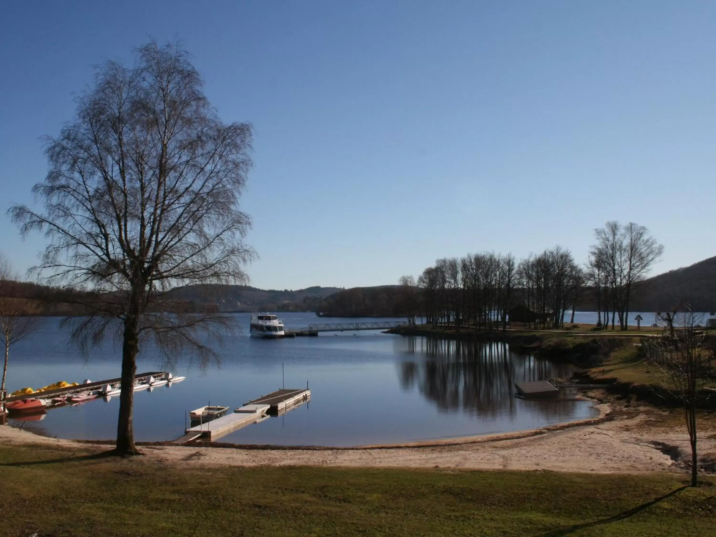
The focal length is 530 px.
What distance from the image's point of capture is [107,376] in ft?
161

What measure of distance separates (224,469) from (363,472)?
148 inches

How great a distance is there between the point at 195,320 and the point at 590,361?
47.2 m

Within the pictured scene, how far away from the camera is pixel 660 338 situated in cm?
1717

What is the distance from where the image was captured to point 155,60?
15.2m

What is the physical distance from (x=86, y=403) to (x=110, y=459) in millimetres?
23389

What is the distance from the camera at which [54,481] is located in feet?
40.0

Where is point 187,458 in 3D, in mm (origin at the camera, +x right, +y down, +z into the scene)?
(-5373, 5974, 16828)

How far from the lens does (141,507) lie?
10531mm

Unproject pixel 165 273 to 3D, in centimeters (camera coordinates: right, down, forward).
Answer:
(-534, 15, 1479)

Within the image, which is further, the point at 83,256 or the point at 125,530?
the point at 83,256

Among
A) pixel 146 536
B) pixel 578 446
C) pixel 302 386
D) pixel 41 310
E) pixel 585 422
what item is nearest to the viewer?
pixel 146 536

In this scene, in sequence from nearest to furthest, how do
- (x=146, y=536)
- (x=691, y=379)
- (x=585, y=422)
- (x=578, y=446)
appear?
1. (x=146, y=536)
2. (x=691, y=379)
3. (x=578, y=446)
4. (x=585, y=422)

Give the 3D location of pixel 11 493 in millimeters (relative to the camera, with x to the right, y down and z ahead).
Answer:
(-7160, 4648, 11023)

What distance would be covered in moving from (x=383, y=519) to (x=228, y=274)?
8080 mm

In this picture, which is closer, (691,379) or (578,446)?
(691,379)

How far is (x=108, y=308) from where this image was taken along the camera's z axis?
14.4m

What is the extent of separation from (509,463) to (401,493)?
270 inches

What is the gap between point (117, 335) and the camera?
15.1 meters

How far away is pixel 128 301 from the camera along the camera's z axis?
14312mm

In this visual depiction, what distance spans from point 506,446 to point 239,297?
12238 millimetres

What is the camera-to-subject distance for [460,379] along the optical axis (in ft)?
154
